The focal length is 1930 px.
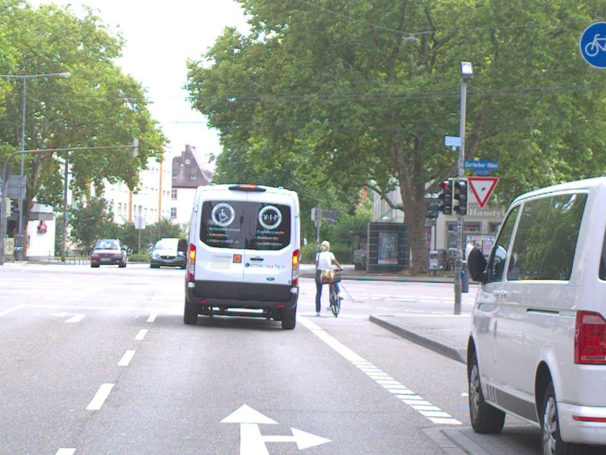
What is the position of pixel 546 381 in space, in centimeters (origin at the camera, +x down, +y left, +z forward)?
(102, -162, 1291)

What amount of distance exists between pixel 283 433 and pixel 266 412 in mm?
1932

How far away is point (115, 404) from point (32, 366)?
518 centimetres

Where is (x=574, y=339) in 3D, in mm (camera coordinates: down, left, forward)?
(690, -1681, 11998)

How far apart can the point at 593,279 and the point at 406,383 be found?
1014 centimetres

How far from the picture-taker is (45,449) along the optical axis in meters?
13.8

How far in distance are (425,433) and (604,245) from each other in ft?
14.4

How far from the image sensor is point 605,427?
1134 cm

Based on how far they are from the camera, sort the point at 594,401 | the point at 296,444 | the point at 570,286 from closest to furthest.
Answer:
the point at 594,401, the point at 570,286, the point at 296,444

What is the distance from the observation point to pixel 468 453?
47.1 feet

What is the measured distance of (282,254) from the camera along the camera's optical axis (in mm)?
33724

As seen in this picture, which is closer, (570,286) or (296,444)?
(570,286)

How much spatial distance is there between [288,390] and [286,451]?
5963mm

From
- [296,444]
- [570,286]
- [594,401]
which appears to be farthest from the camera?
[296,444]

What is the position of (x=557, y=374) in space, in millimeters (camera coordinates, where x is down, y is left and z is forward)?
(942, -1637, 12490)

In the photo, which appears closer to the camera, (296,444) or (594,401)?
(594,401)

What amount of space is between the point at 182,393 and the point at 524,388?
19.3ft

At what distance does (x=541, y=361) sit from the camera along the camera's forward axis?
42.9 ft

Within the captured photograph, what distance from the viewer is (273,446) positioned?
47.1ft

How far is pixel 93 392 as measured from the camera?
18889mm

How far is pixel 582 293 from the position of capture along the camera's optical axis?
11811 mm

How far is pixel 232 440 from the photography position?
14.8 meters
